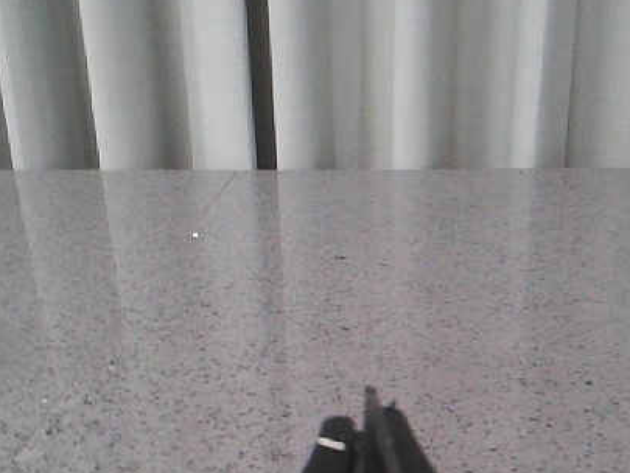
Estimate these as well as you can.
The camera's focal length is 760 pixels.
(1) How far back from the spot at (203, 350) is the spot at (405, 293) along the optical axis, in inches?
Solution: approx. 2.4 inches
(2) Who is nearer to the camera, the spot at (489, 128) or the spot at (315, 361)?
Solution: the spot at (315, 361)
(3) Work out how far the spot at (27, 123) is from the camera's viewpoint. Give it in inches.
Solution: approx. 30.0 inches
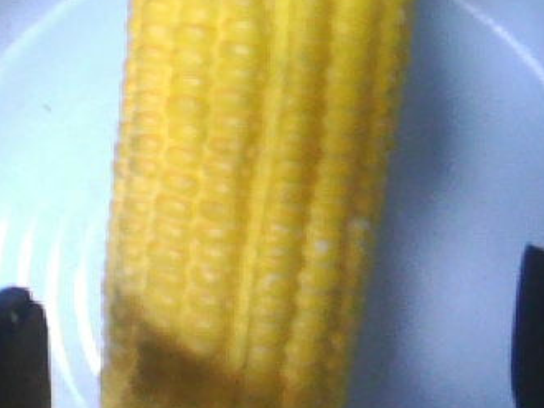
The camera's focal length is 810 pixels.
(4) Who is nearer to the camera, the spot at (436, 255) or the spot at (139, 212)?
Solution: the spot at (139, 212)
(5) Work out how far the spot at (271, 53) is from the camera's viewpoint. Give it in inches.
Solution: approx. 5.0 inches
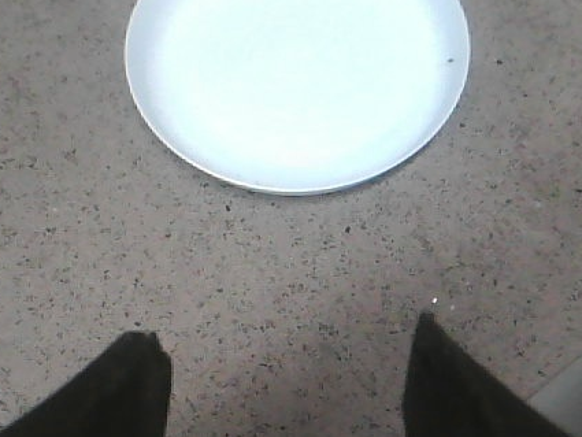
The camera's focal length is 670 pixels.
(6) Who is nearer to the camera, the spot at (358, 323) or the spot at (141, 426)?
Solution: the spot at (141, 426)
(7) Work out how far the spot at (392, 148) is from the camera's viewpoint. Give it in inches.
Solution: approx. 13.7 inches
